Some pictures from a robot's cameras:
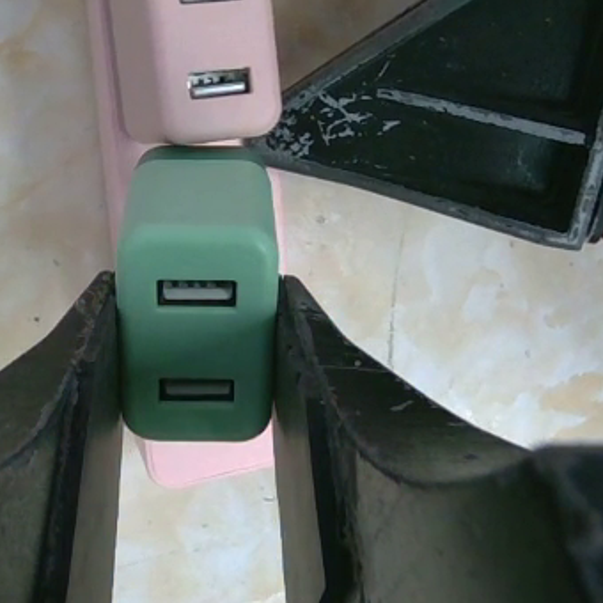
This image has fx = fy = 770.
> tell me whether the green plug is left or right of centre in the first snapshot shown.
left
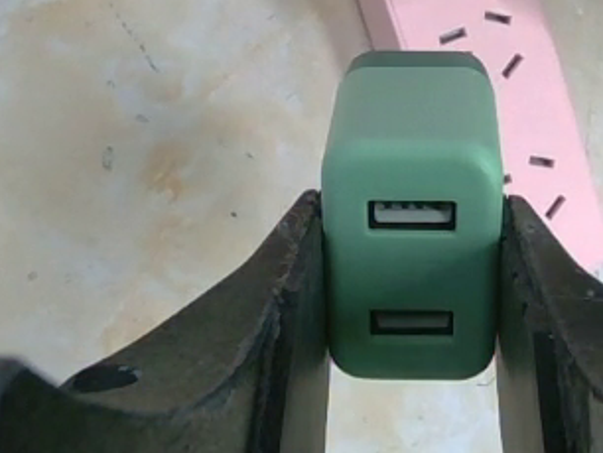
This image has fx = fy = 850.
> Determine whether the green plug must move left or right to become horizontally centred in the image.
left
